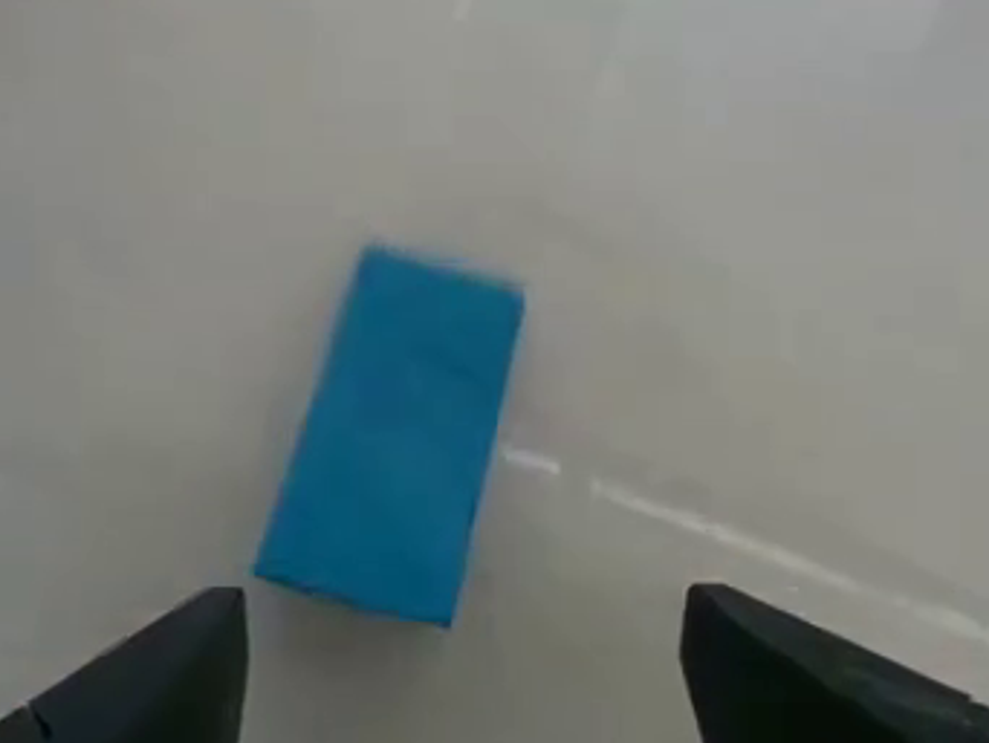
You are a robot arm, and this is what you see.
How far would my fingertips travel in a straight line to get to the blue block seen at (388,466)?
47 mm

